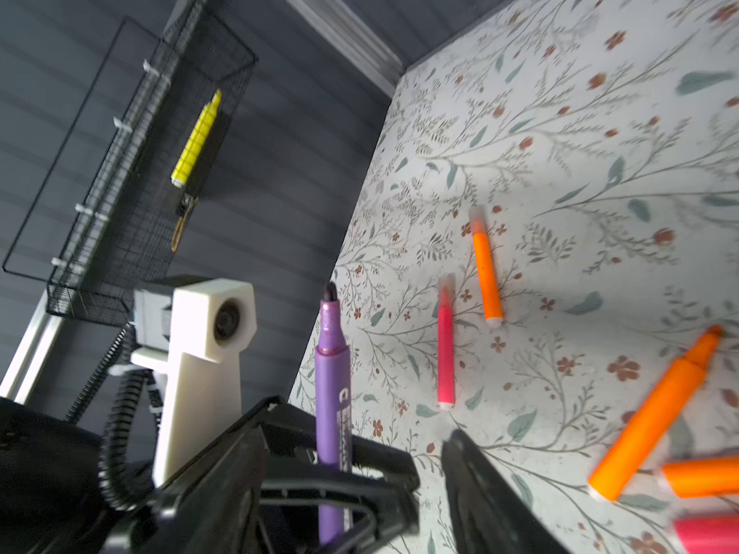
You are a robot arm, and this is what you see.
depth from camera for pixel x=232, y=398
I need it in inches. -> approx. 6.7 in
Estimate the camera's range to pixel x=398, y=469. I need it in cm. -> approx. 13.7 cm
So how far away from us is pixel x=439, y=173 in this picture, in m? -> approx. 0.450 m
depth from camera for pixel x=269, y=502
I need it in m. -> approx. 0.121 m
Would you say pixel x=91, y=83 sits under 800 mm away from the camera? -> yes
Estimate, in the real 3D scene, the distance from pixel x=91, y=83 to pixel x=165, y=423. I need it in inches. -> approx. 20.5 in
